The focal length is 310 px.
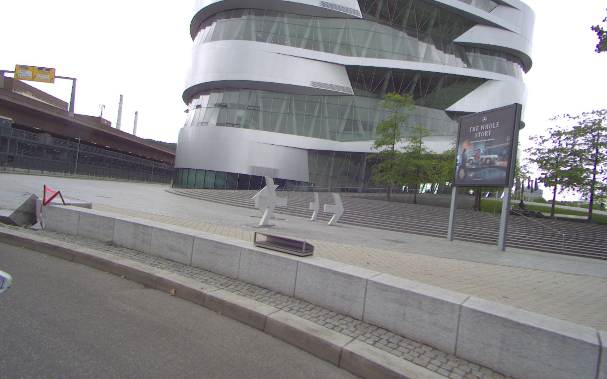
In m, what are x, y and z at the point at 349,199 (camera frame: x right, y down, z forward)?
(5.26, 0.17, 36.77)

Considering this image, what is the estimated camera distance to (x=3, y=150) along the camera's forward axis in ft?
154

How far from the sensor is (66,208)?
663 cm

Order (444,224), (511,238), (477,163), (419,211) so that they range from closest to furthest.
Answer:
(477,163) < (511,238) < (444,224) < (419,211)

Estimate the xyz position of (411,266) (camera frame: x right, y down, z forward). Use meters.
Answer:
(2.52, 1.55, 7.39)

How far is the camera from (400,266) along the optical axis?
23.4 ft

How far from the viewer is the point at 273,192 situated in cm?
1201

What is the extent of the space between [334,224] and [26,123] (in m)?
65.4

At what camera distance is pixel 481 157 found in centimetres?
1521

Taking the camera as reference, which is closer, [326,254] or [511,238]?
[326,254]

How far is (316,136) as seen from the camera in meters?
56.3

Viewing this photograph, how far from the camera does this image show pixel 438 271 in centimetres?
717

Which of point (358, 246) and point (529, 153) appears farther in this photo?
point (529, 153)

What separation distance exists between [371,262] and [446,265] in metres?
2.21

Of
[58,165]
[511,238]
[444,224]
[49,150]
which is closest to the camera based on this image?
[511,238]

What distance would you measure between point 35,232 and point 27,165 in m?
60.3

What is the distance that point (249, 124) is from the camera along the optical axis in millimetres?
55306

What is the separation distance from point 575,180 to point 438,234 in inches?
786

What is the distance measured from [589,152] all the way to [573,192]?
12.5 feet

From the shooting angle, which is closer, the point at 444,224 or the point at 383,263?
the point at 383,263

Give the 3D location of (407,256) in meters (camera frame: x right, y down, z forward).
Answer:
(2.79, 1.55, 8.54)

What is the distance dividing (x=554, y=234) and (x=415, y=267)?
2096 cm

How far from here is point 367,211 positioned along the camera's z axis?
1059 inches
